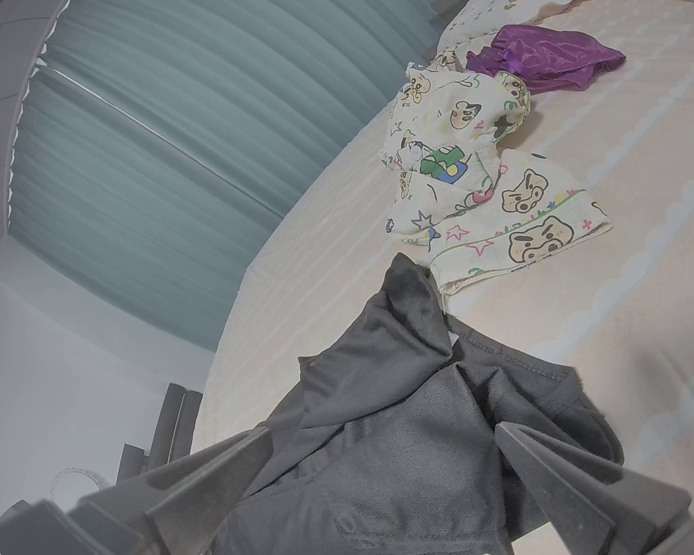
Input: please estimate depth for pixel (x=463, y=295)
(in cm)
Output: Roughly 18.7 cm.
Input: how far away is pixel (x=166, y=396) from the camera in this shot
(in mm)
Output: It's 1737 mm away.
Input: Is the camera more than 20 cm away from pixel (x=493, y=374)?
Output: no
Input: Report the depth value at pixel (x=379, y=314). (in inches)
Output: Maybe 8.2 in.
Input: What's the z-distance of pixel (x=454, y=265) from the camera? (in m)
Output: Close to 0.194 m.
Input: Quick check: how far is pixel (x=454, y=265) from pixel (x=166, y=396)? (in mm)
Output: My estimate is 2498 mm.
